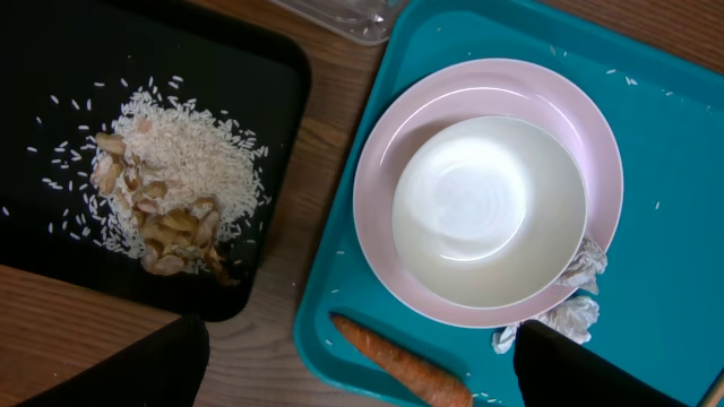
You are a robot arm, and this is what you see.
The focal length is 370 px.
Relative move from jaws to the plate near (496, 86)?
a: 0.09 meters left, 0.03 meters up, 0.19 meters forward
b: 0.09 meters right, 0.03 meters down, 0.19 meters forward
c: 0.09 meters right, 0.03 meters up, 0.19 meters forward
d: 0.09 meters left, 0.03 meters down, 0.19 meters forward
Answer: c
fingertips to the white tissue near (571, 317), forward component along the tool axis only?
a: 0.13 meters
b: 0.53 meters
c: 1.08 meters
d: 0.26 meters
Answer: a
How far away is the teal tray near (657, 331) from the hand's fingertips?
a: 1.19 meters
b: 0.32 meters
c: 0.16 meters
d: 0.61 meters
Answer: b
